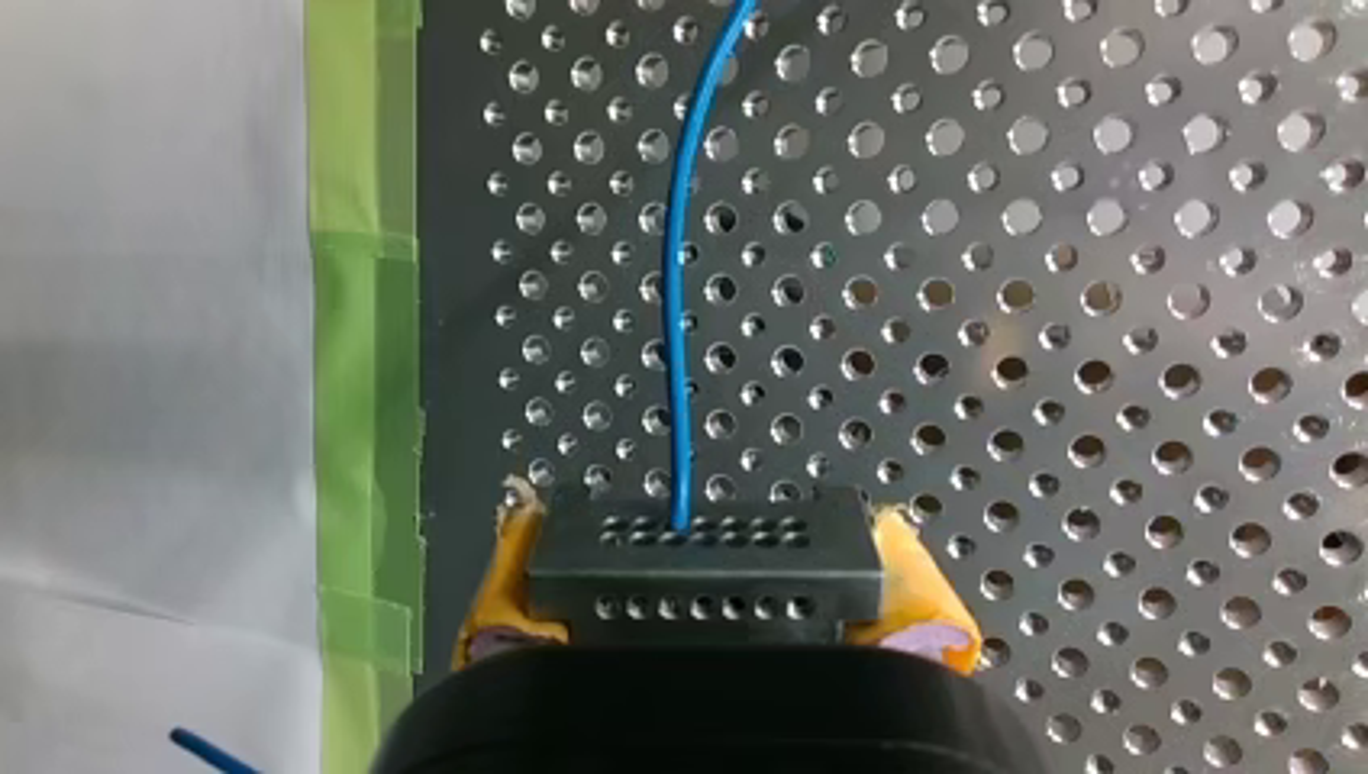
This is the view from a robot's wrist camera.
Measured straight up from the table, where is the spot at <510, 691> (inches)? Its height is 7.4 inches.
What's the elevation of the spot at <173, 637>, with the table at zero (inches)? Its height is 0.0 inches.
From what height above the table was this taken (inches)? It's 9.7 inches up.
